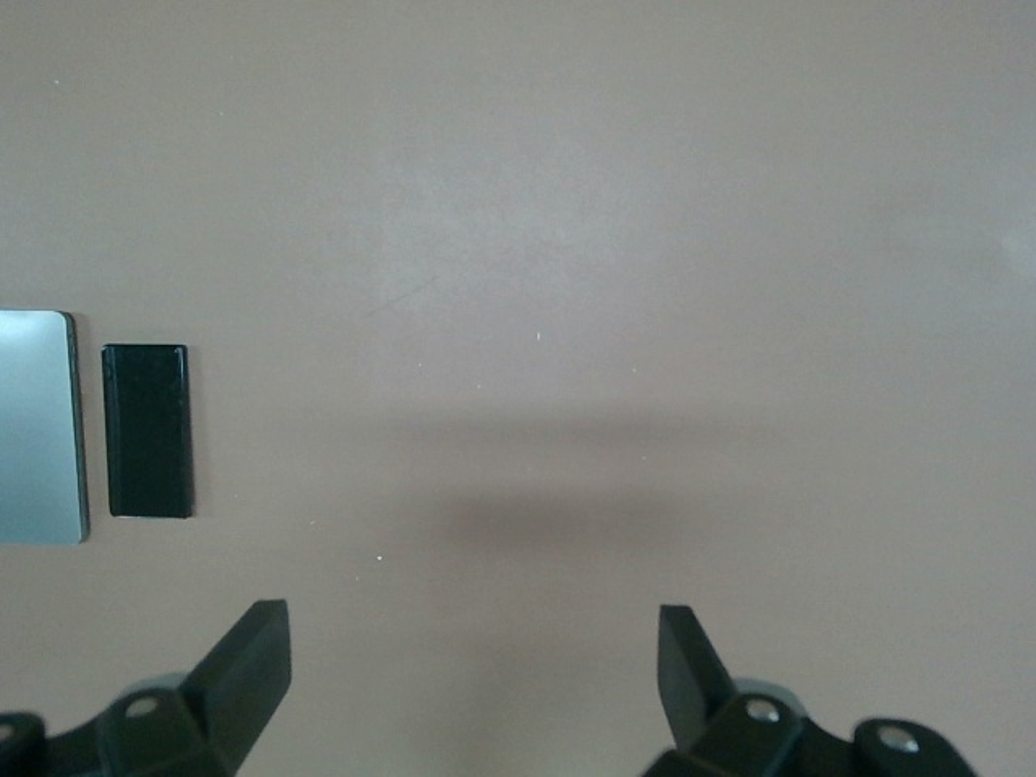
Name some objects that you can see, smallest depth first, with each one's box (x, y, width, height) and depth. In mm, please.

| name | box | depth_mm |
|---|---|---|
| black rectangular box | [102, 345, 91, 173] | 553 |
| silver tablet | [0, 311, 87, 233] | 561 |

